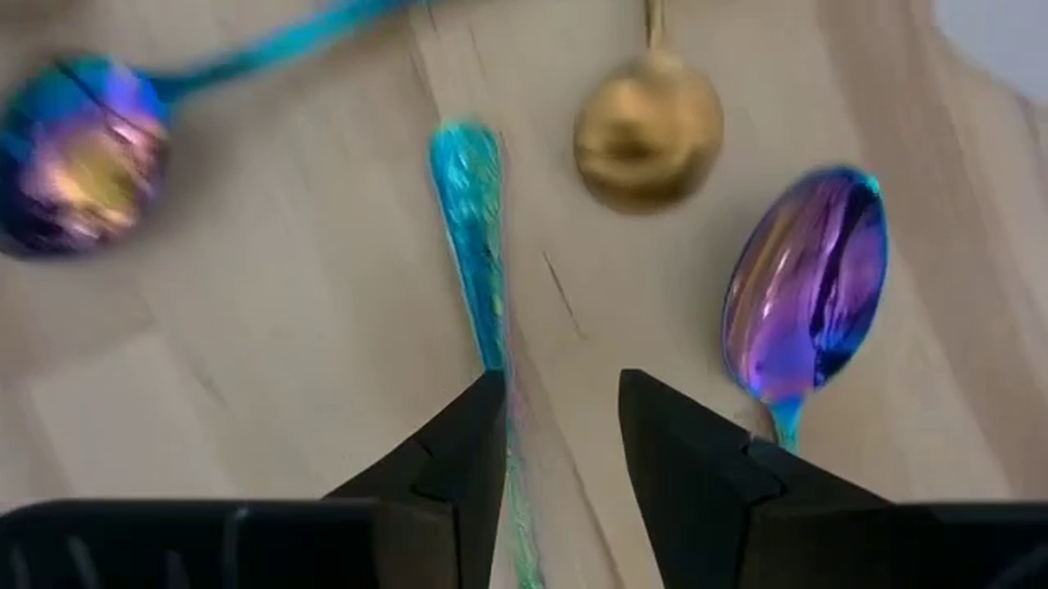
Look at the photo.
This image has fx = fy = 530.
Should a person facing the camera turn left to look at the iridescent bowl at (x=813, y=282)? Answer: Yes
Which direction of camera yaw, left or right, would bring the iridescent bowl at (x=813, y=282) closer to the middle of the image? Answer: Right
